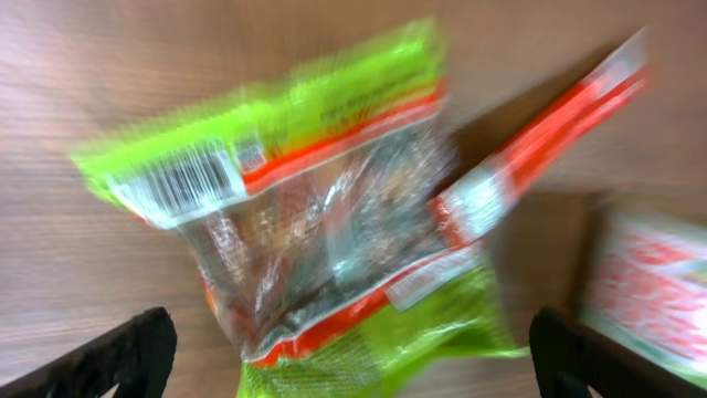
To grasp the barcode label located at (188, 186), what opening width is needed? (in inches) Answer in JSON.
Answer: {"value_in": 0.8}
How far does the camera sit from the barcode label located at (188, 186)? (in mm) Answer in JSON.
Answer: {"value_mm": 120}
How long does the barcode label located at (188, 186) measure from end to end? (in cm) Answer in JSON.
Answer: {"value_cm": 3.6}
